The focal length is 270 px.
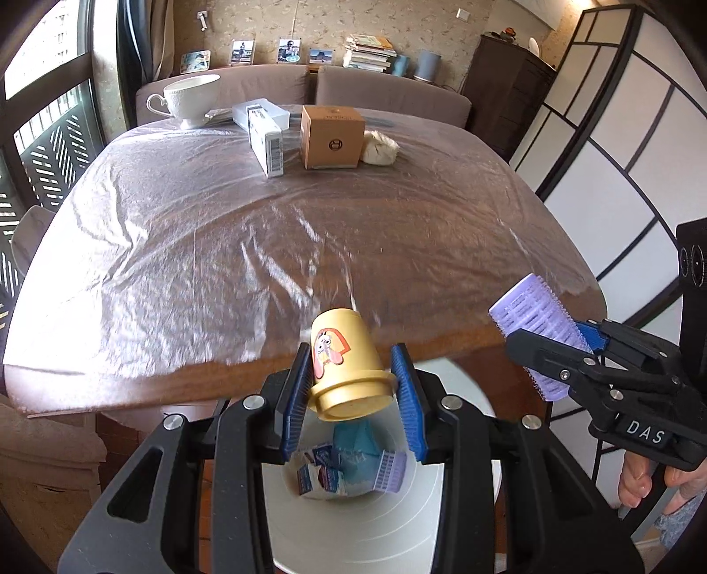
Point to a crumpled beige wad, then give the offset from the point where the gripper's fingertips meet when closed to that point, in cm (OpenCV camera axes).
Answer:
(379, 148), offset (3.1, -18.7, 13.6)

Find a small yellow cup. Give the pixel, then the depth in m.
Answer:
(345, 360), 0.098 m

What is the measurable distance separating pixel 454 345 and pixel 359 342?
0.096m

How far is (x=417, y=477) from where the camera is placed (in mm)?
327

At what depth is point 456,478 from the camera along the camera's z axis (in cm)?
5.0

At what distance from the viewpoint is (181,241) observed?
17.7cm

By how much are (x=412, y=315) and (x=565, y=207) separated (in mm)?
1157

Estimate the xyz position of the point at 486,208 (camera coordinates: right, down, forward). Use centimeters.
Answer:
(15.9, -9.6, 28.2)

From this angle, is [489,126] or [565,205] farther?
[489,126]

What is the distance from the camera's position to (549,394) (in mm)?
112

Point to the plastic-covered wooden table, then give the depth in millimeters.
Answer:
(265, 247), 189 millimeters

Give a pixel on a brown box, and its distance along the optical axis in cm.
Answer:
(332, 137), 23.4 cm

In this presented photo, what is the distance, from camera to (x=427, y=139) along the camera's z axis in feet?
1.225

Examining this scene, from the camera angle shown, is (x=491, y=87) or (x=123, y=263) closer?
(x=123, y=263)

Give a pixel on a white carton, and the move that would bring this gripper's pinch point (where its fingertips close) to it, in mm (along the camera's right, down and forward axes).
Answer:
(265,148), offset (-76, -161, 81)

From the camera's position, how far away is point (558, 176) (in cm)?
86.0

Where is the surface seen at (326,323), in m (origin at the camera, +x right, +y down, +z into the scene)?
(-0.011, 0.015, 0.116)

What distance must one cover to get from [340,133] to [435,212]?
0.401ft

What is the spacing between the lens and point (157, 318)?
0.466ft

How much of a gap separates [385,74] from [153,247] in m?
1.500

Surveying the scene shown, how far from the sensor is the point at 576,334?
111mm

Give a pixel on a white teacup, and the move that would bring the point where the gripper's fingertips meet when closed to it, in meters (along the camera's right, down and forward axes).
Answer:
[190, 100], offset (-0.209, -0.282, 0.113)

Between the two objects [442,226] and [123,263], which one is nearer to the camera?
[123,263]
